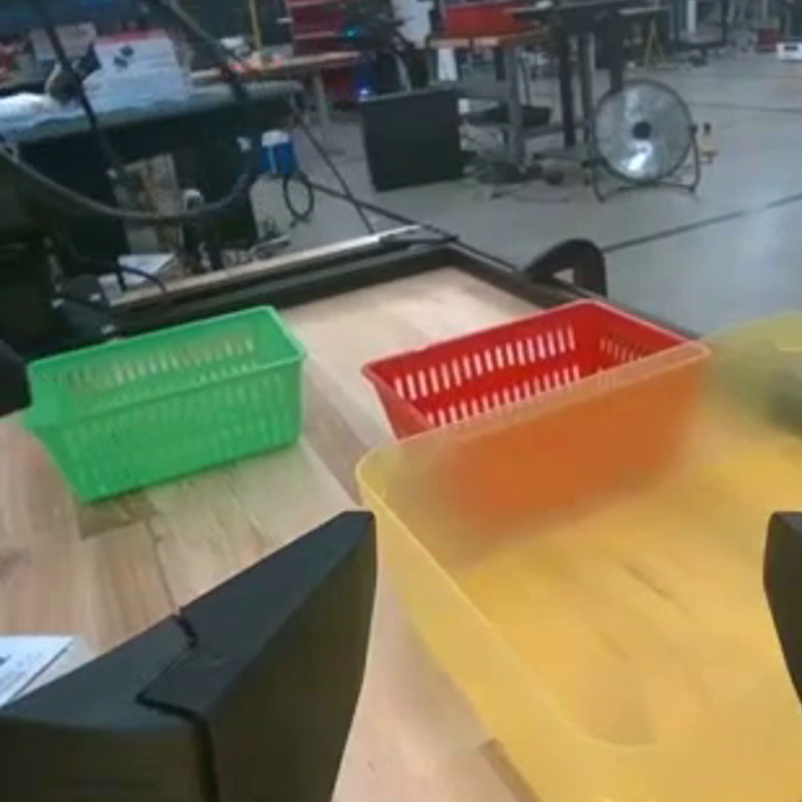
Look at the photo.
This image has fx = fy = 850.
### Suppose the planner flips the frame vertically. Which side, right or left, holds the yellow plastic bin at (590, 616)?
right

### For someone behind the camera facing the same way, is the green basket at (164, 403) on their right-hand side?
no

